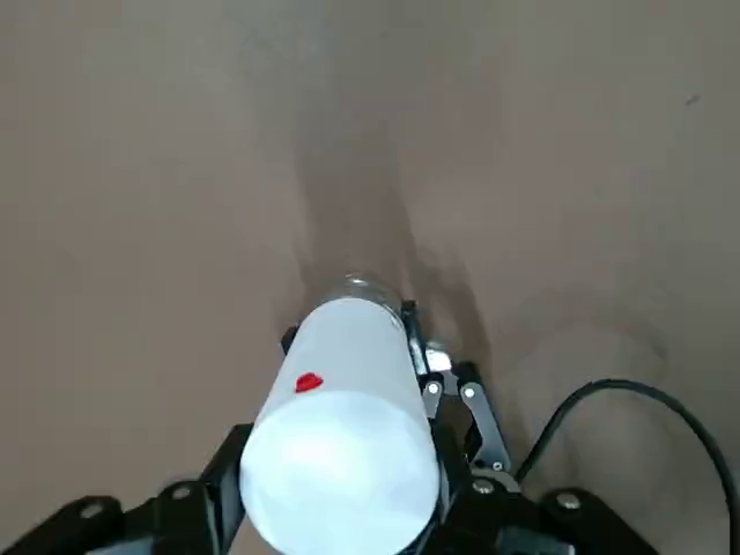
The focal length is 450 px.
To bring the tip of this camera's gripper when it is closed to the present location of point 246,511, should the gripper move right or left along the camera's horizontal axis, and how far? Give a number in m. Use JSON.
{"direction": "left", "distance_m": 0.027}

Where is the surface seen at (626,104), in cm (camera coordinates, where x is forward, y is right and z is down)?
(26.4, 15.1, -10.4)

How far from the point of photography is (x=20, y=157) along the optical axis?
0.942 ft

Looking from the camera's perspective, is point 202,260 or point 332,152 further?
point 202,260

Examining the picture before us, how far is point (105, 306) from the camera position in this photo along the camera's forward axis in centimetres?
30.9

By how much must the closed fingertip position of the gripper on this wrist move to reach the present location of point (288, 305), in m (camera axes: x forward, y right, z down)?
(0.147, -0.048, -0.037)

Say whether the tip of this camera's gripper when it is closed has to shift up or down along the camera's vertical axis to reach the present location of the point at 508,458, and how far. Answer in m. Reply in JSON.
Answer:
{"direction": "down", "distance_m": 0.047}

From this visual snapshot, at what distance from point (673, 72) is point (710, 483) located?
0.284 m

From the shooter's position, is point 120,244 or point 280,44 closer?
point 280,44

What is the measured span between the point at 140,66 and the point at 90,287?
5.89 inches

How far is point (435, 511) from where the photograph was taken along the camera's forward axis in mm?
127

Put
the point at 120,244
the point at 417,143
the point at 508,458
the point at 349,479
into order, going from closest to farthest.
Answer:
the point at 349,479 < the point at 508,458 < the point at 417,143 < the point at 120,244

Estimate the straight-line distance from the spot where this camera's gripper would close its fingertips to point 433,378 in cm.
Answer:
12.1

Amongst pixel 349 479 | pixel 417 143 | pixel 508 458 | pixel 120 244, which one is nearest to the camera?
pixel 349 479

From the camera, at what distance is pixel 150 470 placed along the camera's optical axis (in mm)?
339

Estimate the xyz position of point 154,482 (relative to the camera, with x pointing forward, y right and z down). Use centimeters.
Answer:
(34.2, -16.7, 15.6)

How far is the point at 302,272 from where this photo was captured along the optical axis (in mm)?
297

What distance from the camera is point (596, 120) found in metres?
0.267

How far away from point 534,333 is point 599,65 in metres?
0.168

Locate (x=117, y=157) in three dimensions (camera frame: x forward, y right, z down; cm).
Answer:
(28.4, -16.3, -7.8)

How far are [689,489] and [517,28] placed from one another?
0.339 m

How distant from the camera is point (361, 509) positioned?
0.416 feet

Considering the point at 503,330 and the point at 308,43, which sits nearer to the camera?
the point at 308,43

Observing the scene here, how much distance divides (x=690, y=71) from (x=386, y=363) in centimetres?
25.5

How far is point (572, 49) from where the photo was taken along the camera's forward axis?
258 mm

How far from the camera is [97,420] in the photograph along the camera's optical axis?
33.1 centimetres

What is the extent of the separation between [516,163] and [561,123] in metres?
0.035
